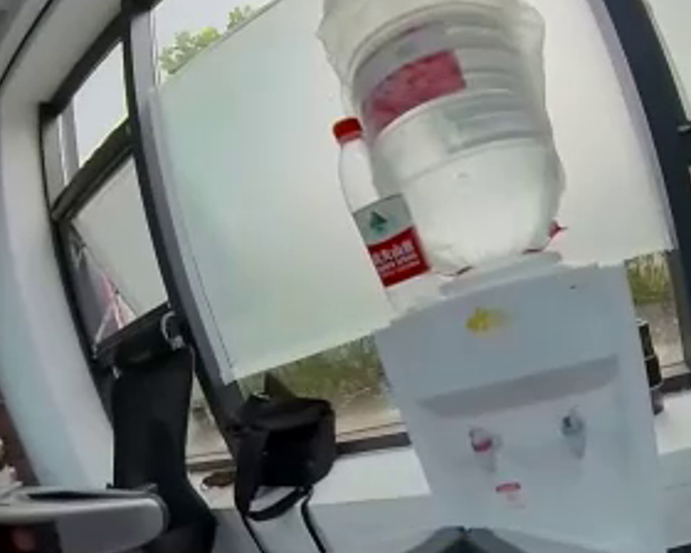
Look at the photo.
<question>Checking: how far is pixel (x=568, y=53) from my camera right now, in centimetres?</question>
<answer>84.4 centimeters.</answer>
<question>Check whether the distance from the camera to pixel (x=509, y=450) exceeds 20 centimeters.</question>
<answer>Yes.</answer>
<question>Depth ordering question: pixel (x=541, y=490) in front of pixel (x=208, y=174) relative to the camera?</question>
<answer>Yes.</answer>
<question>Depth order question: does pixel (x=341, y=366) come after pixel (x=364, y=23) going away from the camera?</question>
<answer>Yes.</answer>
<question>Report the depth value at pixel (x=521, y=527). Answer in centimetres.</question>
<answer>38.6 centimeters.</answer>
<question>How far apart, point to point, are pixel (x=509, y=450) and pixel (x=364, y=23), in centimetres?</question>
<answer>56.1 centimeters.</answer>
